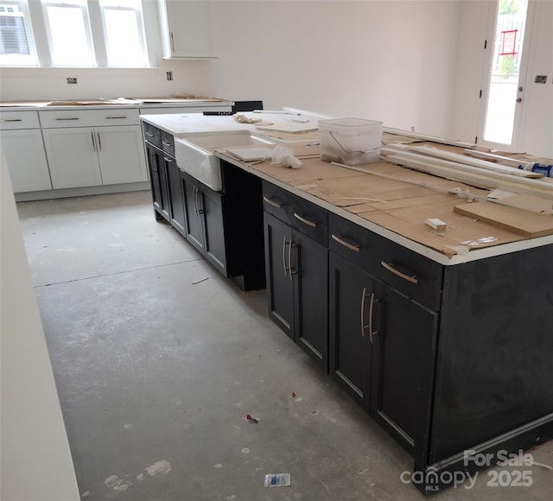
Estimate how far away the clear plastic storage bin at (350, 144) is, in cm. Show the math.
Edges: (319, 141), (381, 141)
Real size ≈ 30.9 cm
Size in pixels = 381 - 319 = 62 px
Focal length ≈ 480 px
Distance = focal length × real size / size in pixels = 480 × 30.9 / 62 = 239.2 cm
